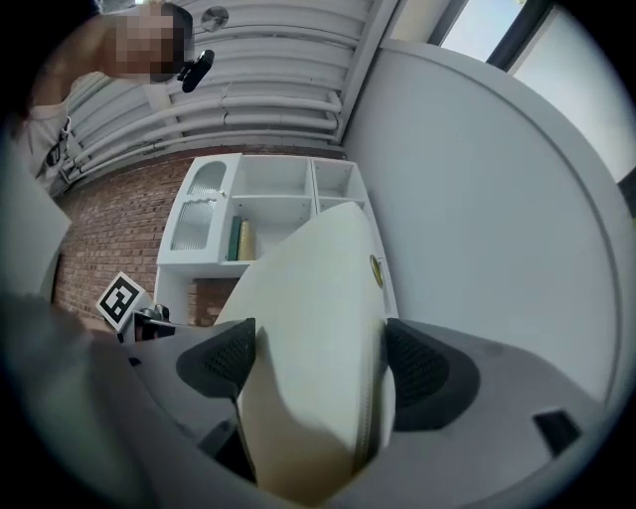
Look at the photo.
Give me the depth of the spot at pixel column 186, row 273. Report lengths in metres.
~0.605 metres
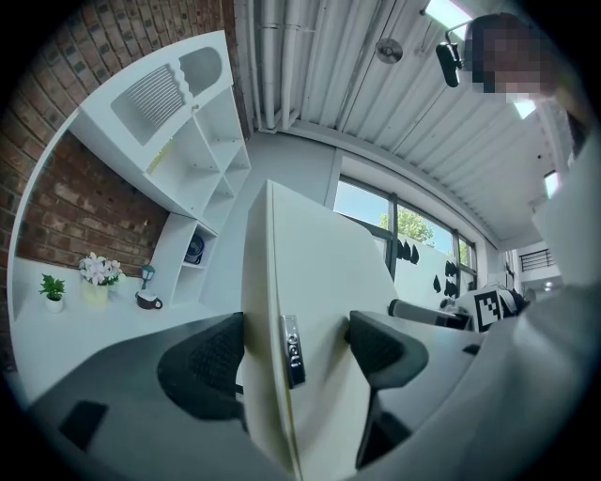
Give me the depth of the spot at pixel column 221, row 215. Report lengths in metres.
~0.970 metres
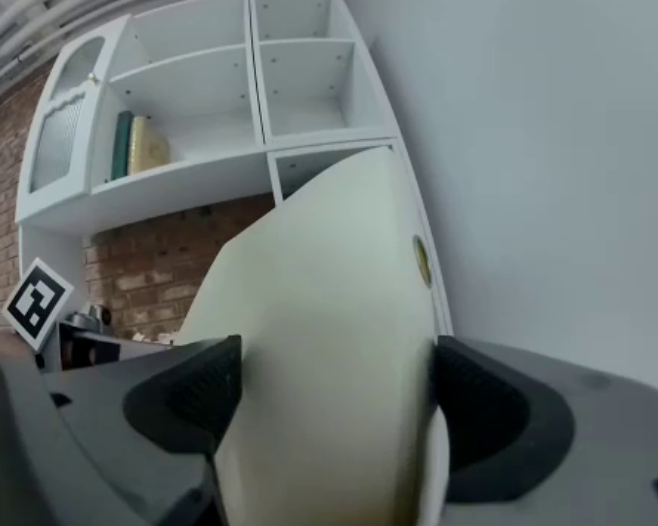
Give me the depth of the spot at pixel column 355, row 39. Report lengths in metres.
~0.426 metres
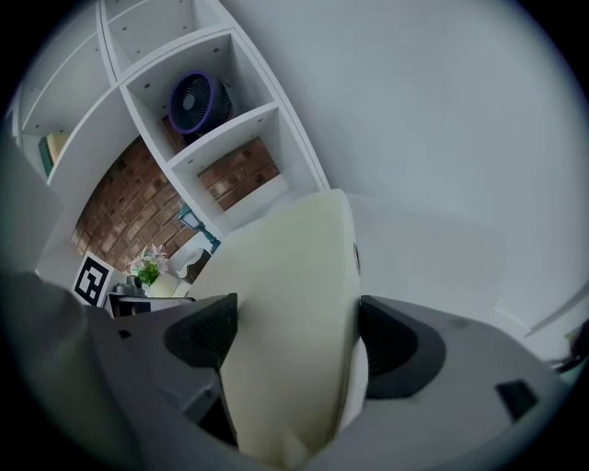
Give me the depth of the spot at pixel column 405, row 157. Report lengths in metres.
~0.253 metres
